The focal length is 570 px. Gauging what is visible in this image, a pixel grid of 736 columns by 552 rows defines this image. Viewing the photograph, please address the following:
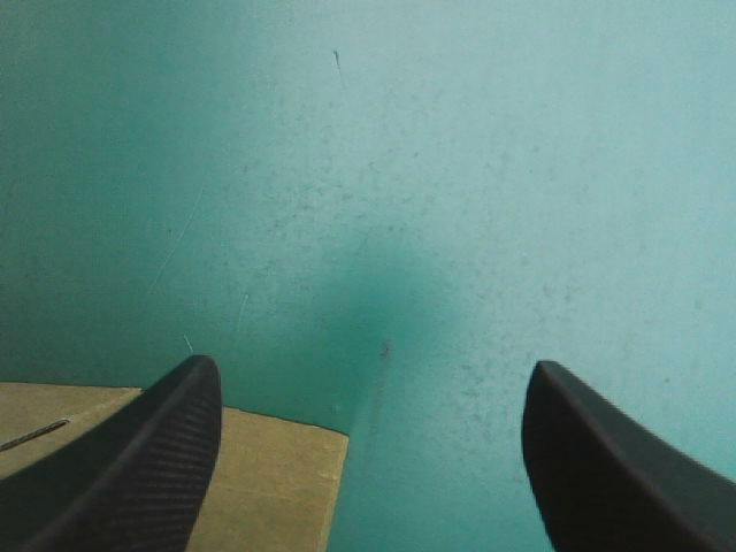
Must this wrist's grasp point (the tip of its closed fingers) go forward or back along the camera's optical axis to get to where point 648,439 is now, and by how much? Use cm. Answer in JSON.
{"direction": "back", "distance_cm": 3.4}

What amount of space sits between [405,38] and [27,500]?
254 mm

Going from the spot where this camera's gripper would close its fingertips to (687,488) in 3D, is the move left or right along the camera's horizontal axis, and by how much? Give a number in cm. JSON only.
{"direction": "right", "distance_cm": 4.1}

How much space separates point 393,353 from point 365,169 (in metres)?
0.091

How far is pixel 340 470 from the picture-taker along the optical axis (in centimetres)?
26.7

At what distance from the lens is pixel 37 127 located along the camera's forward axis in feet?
0.914

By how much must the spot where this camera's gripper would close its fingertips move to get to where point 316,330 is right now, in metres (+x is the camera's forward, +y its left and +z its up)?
(0.154, 0.025, -0.008)

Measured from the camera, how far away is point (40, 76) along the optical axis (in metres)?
0.279

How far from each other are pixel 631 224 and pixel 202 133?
0.697 feet

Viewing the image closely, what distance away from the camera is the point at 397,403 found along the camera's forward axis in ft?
0.904

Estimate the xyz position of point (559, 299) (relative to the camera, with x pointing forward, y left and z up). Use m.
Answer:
(0.276, -0.093, -0.024)

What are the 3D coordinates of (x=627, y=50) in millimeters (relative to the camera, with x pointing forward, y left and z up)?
(277, -126, 96)

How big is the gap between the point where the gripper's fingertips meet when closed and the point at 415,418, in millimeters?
162

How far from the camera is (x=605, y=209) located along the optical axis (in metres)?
0.276

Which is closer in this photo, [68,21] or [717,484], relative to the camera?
[717,484]

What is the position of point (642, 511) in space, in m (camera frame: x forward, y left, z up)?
(0.075, -0.036, -0.034)

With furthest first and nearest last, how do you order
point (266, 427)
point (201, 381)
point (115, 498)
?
1. point (266, 427)
2. point (201, 381)
3. point (115, 498)

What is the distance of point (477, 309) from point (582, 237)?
0.061 metres

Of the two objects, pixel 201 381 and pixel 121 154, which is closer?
pixel 201 381

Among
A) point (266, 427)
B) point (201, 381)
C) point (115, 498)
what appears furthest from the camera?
point (266, 427)

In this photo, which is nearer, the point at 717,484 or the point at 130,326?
the point at 717,484

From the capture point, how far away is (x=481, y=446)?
275mm

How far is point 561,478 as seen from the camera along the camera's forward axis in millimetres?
102

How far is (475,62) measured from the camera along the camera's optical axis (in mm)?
277

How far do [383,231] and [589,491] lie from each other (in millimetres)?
193

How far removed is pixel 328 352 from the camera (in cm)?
27.6

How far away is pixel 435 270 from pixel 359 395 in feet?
0.232
